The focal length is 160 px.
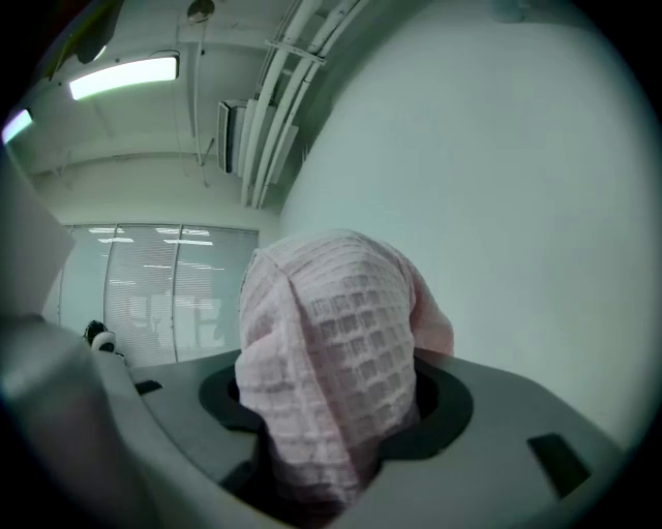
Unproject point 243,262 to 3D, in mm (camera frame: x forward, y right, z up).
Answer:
(1894, -1187, 12)

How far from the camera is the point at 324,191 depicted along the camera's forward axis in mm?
959

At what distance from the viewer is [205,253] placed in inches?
65.72

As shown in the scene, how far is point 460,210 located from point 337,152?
2.691 feet

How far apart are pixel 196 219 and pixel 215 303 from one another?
116.7 centimetres

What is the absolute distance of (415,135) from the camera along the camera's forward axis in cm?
40.2

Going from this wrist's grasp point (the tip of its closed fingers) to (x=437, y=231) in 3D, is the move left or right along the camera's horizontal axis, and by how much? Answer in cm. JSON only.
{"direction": "right", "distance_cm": 28.3}

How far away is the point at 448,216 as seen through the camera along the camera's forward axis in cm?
34.1

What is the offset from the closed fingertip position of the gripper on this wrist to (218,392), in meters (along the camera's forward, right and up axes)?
(-0.060, -0.043, -0.003)

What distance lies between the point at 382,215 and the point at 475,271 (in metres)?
0.354

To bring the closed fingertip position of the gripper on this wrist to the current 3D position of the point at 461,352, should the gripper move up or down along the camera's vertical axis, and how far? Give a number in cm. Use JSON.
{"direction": "down", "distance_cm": 16.1}

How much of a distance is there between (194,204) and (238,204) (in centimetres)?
63.7

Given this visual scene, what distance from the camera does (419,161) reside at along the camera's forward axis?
15.86 inches

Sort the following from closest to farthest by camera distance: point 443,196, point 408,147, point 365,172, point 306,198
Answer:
point 443,196, point 408,147, point 365,172, point 306,198

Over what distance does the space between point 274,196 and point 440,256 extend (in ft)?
8.380

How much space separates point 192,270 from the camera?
154.6 cm

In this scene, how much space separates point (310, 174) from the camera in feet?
3.961

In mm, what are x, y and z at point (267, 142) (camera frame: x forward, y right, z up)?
(1211, -637, 1173)

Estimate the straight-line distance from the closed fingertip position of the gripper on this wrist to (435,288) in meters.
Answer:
0.379

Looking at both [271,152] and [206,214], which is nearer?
[271,152]

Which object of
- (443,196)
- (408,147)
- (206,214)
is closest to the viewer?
(443,196)

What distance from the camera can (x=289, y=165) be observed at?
2032mm

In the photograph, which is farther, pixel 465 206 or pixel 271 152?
pixel 271 152

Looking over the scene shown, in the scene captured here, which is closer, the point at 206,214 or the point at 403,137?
the point at 403,137

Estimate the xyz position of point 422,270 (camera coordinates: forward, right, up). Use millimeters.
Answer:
(404, 249, -18)

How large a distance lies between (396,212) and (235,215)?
225.3cm

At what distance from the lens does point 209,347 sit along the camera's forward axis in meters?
1.428
